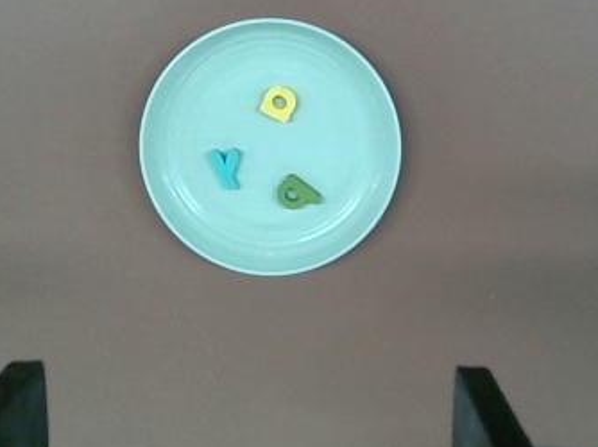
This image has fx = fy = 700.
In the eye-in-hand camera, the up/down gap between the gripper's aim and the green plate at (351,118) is 2.4cm up.
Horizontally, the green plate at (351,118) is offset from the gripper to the right.
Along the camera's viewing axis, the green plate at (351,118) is 53.9cm out.
